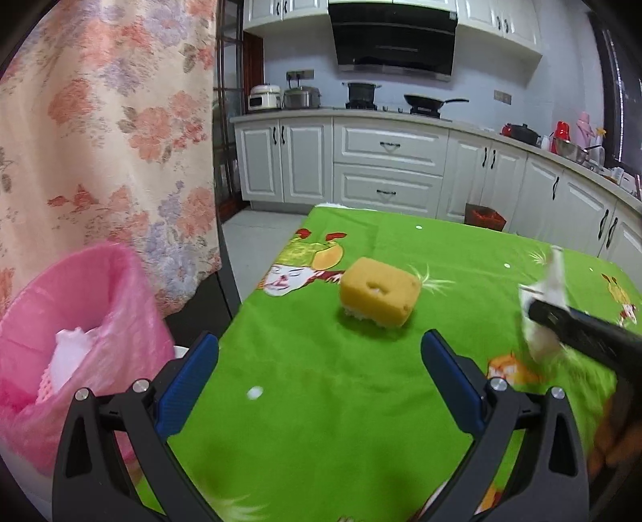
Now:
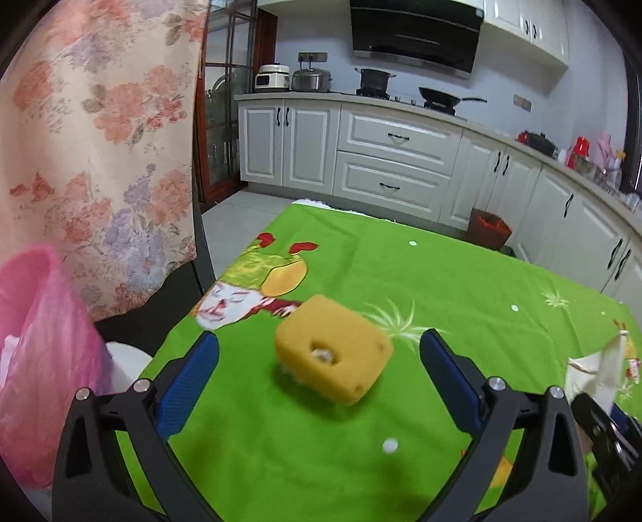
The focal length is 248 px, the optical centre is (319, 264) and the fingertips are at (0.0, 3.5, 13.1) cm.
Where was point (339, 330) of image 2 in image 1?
[384, 275]
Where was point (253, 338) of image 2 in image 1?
[316, 297]
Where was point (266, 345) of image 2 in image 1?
[327, 300]
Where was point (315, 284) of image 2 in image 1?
[352, 259]
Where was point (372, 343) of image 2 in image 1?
[407, 281]
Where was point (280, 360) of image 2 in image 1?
[343, 304]
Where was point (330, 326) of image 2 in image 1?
[377, 272]
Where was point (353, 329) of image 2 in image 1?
[393, 273]
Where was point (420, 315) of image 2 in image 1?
[434, 273]
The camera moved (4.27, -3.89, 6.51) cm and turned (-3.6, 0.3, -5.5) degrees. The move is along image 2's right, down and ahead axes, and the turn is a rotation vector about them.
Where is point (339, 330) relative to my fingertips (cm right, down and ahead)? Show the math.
Same point in image 1: (384, 275)
Lens distortion: small
With the camera's turn undone = (384, 275) rotated by (3.6, -0.3, 5.5) degrees = (382, 266)
Parallax in y = 266 - 330 = -64 px
Pixels from centre = 266 - 264 = 2 px
Depth = (focal length · move down - pixels from centre · move ahead) / parallax = (248 · (-3.89) - 2 · 6.51) / (-64) = (-964.72 - 13.02) / (-64) = -977.74 / (-64) = 15.3 cm
Right of the camera = (x - centre x) · depth / focal length = (339 - 319) · 15.3 / 248 = 1.2 cm
Down from the camera = (y - centre y) · depth / focal length = (330 - 264) · 15.3 / 248 = 4.1 cm
From the fingertips = (right, down, depth) - fingertips = (1.2, 4.1, 15.3) - (0.0, 3.5, 13.1) = (1.2, 0.6, 2.2) cm
Between the fingers? no
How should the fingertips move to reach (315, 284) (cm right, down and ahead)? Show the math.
Same point in image 1: (352, 259)
Lens distortion: small
With the camera's turn undone = (352, 259) rotated by (3.6, -0.3, 5.5) degrees = (352, 247)
Parallax in x = 352 - 315 = 37 px
Pixels from centre = 352 - 319 = 33 px
Depth = (focal length · move right - pixels from centre · move ahead) / parallax = (248 · 4.27 - 33 · 6.51) / 37 = (1058.96 - 214.83) / 37 = 844.13 / 37 = 22.8 cm
Right of the camera = (x - centre x) · depth / focal length = (315 - 319) · 22.8 / 248 = -0.4 cm
Down from the camera = (y - centre y) · depth / focal length = (284 - 264) · 22.8 / 248 = 1.8 cm
From the fingertips = (right, down, depth) - fingertips = (-0.4, 1.8, 22.8) - (0.0, 3.5, 13.1) = (-0.4, -1.7, 9.7) cm
Between the fingers? no
